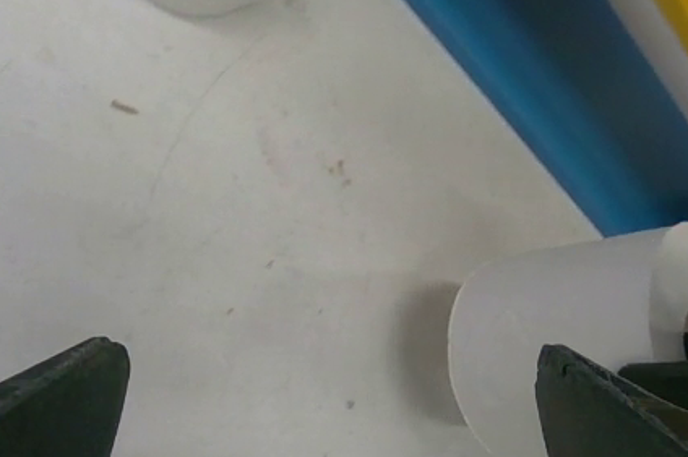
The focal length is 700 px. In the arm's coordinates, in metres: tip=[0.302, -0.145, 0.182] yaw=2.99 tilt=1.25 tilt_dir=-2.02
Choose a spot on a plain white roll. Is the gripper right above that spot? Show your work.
Plain white roll: at (610, 295)
Going straight down, the gripper lands at: (47, 399)
Offset right in the image ≈ 0.173 m
Offset up in the image ≈ 0.045 m
Image right, in the arm's axes = (cos(yaw), sin(yaw)) = (cos(2.99), sin(2.99)) = (-0.989, 0.151)
Image up, in the arm's axes = (-sin(yaw), cos(yaw)) = (-0.151, -0.989)
Move = offset right · image right + offset up · image up = 0.173 · (-0.989, 0.151) + 0.045 · (-0.151, -0.989) = (-0.178, -0.018) m
Goal = tip + move = (0.302, -0.145) + (-0.178, -0.018) = (0.124, -0.163) m
Distance to move = √((-0.178)² + (-0.018)²) = 0.179 m
Lined up (within 0.02 m)? 0.179 ≥ 0.02, so no
